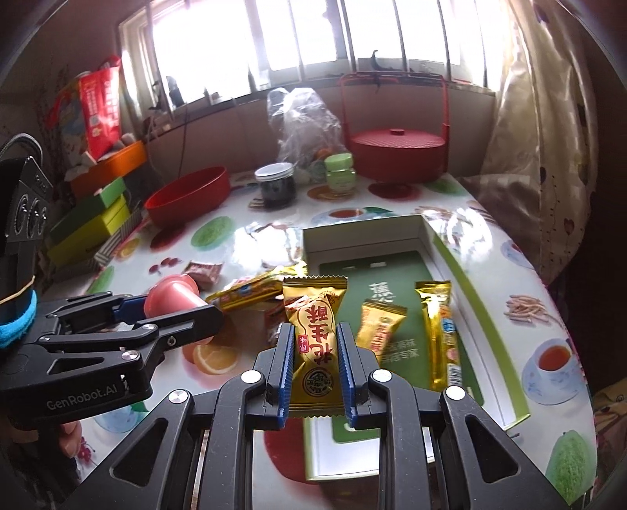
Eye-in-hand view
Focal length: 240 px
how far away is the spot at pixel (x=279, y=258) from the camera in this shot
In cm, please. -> 30.4 centimetres
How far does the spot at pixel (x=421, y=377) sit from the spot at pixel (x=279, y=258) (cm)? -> 21.5 centimetres
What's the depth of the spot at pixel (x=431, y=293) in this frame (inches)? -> 7.8 inches
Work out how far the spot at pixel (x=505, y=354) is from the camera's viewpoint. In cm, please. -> 12.4 centimetres
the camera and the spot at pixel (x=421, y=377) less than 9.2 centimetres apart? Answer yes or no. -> No
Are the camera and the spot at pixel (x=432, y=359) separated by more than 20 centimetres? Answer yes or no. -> No
